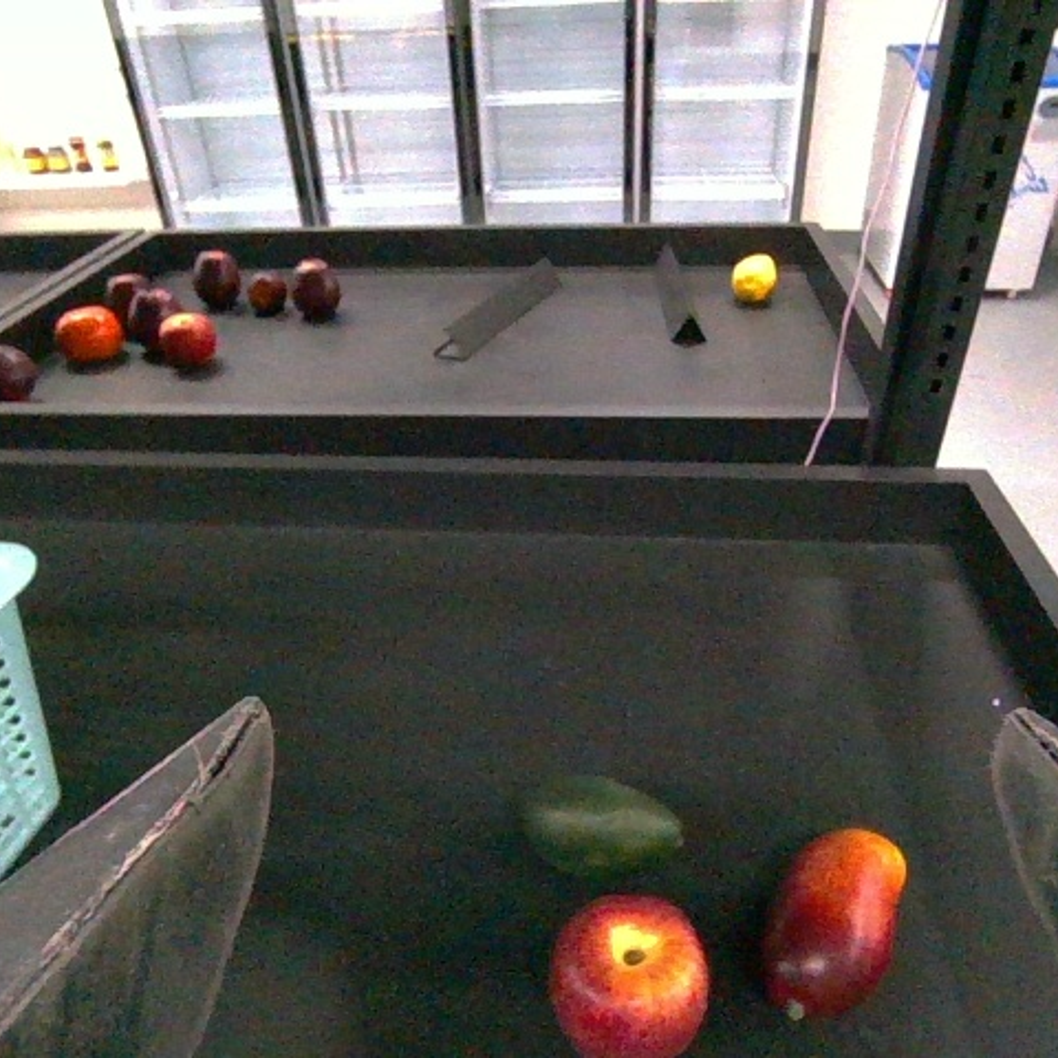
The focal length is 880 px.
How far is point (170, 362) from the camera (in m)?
1.211
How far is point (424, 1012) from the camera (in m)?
0.462
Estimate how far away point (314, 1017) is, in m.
0.466
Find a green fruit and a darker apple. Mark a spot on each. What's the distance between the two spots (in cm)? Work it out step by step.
Green fruit: at (602, 827), depth ≈ 51.8 cm
Darker apple: at (836, 918), depth ≈ 46.1 cm
Difference in the image plane ≈ 12.5 cm
Depth difference = 51.8 − 46.1 = 5.7 cm
Straight-line distance = √(difference in the image plane² + depth difference²) = √(12.5² + 5.7²) = 13.7 cm
